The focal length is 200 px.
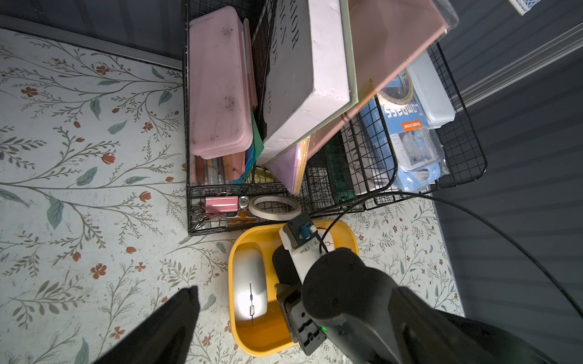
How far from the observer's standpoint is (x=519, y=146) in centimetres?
52.6

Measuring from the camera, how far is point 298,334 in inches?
9.23

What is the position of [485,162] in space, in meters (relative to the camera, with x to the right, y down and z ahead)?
(0.297, -0.028, 0.310)

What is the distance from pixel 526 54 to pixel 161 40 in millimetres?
844

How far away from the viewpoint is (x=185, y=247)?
322mm

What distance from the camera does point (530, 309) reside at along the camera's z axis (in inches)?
20.05

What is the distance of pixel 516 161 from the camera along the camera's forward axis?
0.532 metres

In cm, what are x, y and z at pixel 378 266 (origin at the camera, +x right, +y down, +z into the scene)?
(20.8, 18.8, 48.3)

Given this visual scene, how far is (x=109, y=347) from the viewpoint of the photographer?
25.9 cm

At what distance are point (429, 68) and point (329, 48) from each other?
27.0 centimetres

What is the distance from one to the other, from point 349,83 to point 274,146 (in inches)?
5.03

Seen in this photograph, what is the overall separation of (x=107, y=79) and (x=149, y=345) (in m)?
0.427

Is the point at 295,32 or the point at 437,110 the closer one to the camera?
the point at 295,32

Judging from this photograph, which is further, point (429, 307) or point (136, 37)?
point (136, 37)

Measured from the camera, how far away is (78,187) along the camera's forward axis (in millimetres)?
285

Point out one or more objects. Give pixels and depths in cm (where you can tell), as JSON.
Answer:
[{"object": "silver mouse", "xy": [248, 283], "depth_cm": 32.2}, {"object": "black mouse", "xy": [284, 267]}]

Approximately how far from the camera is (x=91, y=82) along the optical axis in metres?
0.325

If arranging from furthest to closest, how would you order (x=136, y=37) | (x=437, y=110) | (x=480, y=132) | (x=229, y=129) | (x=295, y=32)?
(x=480, y=132) > (x=136, y=37) > (x=437, y=110) > (x=229, y=129) > (x=295, y=32)
